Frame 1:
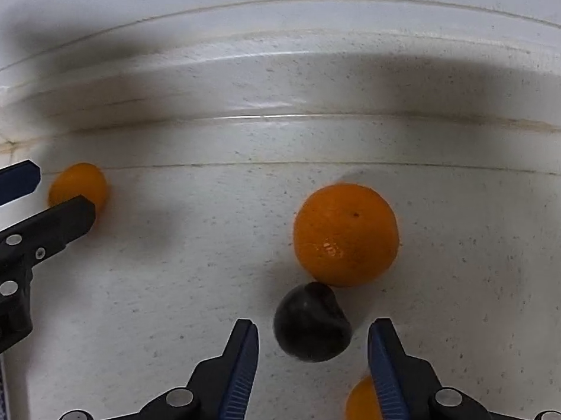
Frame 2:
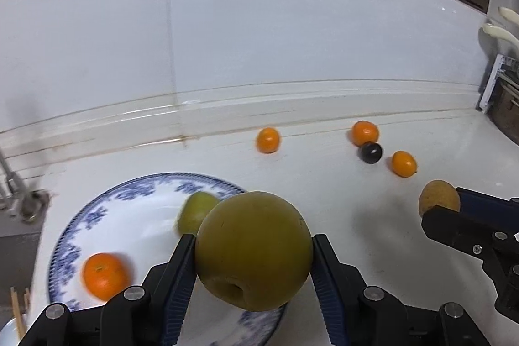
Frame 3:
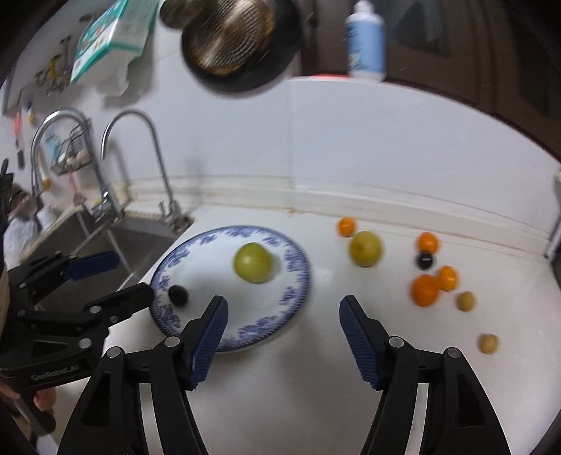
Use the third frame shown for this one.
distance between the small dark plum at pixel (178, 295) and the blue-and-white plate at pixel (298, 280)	14.9 centimetres
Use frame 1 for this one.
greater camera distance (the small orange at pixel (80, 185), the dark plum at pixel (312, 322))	the small orange
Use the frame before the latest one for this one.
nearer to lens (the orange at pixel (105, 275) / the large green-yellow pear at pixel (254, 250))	the large green-yellow pear
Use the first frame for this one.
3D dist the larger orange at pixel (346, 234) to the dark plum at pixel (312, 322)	3.3 centimetres
